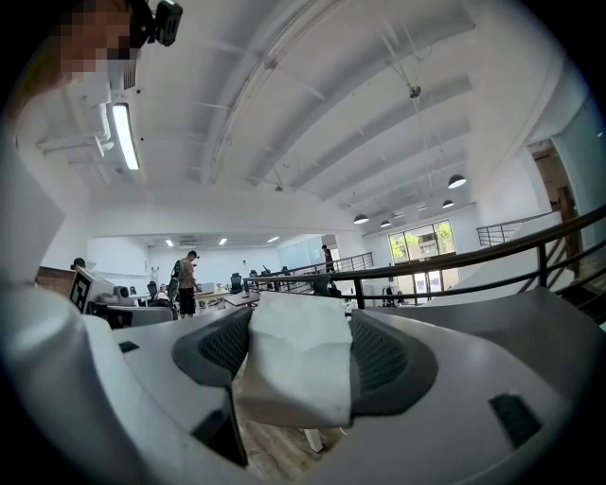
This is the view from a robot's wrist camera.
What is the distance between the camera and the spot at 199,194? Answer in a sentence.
The scene depth at the spot at 199,194 is 303 cm.
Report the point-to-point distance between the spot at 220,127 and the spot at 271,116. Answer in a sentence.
distance from the spot at 220,127 to the spot at 271,116 is roughly 94 cm
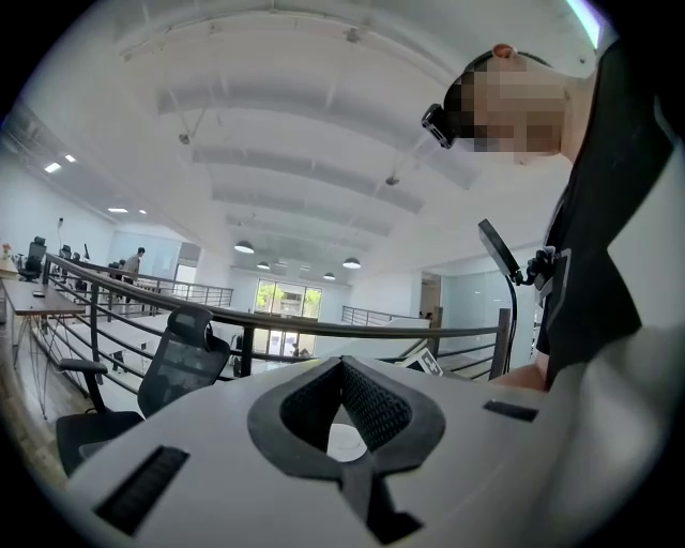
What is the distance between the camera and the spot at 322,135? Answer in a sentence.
The scene depth at the spot at 322,135 is 230 cm.
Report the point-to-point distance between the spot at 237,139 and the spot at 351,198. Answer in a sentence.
distance from the spot at 237,139 to the spot at 351,198 is roughly 295 cm
